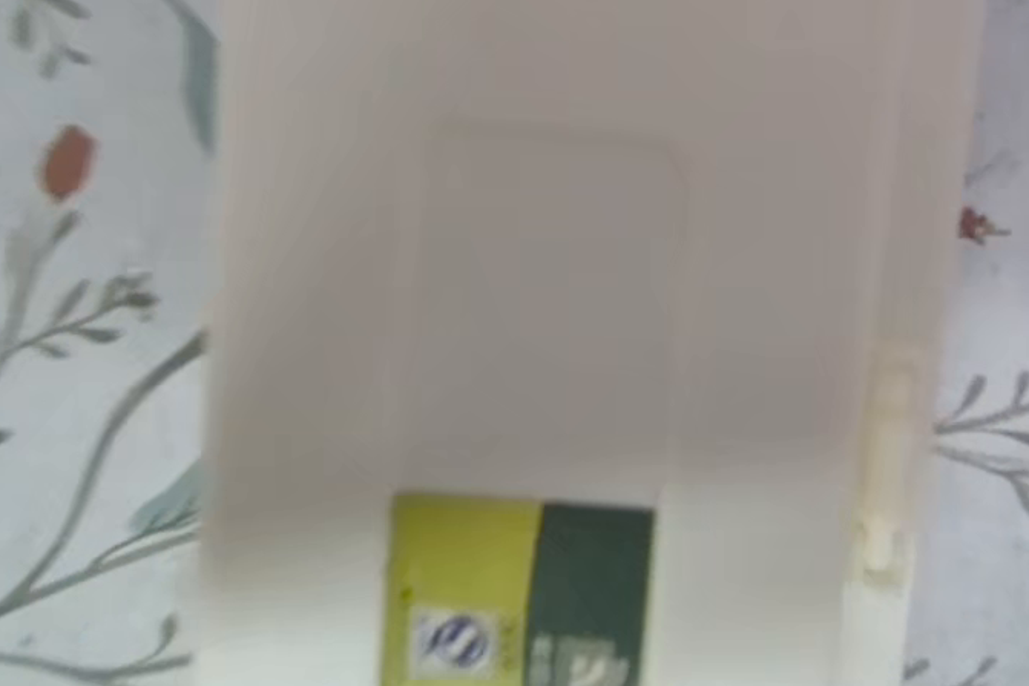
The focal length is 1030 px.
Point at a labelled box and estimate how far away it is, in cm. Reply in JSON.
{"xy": [577, 260], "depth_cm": 11.5}
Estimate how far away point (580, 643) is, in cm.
11.9
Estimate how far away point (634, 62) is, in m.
0.11
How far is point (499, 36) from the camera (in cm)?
11.3
